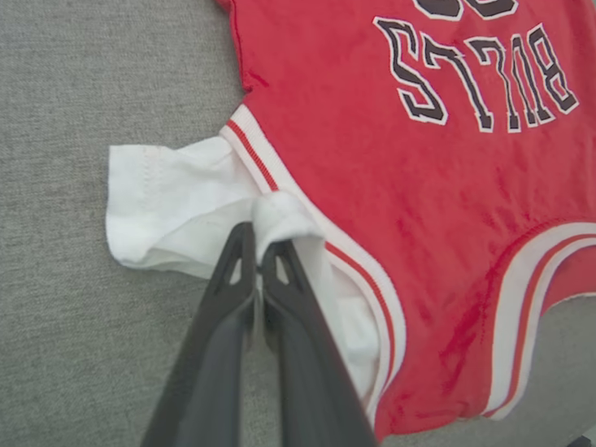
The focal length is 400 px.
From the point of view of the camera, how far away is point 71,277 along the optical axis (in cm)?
13.1

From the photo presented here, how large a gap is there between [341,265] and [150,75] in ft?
0.366

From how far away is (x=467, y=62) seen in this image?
0.776 feet

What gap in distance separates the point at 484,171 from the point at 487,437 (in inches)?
5.16

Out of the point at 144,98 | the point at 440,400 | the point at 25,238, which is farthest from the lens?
the point at 440,400

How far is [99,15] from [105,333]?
0.132m

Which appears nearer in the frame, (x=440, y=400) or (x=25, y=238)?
(x=25, y=238)

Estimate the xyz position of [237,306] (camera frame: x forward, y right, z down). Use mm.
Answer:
(76, -12, 16)

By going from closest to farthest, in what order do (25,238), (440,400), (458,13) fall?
(25,238) → (440,400) → (458,13)

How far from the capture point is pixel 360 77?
20.0cm

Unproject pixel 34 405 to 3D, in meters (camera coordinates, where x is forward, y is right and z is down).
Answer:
(0.121, -0.086, 0.060)

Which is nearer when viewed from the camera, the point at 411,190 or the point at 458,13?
the point at 411,190

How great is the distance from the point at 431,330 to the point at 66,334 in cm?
14.9

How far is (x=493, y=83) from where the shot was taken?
0.240m

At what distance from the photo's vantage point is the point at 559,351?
0.235 metres

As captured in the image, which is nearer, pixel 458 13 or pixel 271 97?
pixel 271 97

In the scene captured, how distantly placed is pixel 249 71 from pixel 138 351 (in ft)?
0.407

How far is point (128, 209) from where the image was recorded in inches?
5.41

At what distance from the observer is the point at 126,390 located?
0.440ft

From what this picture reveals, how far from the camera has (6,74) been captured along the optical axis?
13.5 centimetres

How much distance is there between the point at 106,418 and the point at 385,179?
0.492 ft

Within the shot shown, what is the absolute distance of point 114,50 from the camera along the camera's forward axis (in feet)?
0.511

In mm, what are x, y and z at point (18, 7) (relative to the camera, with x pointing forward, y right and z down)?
(143, -114, -89)
